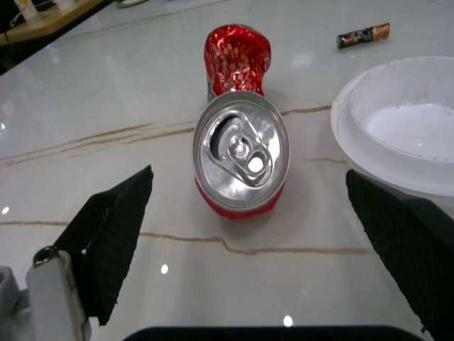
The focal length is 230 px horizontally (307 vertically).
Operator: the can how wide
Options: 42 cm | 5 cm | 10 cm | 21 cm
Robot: 5 cm
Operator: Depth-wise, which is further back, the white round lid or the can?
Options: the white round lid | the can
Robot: the white round lid
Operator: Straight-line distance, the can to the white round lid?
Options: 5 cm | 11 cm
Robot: 11 cm
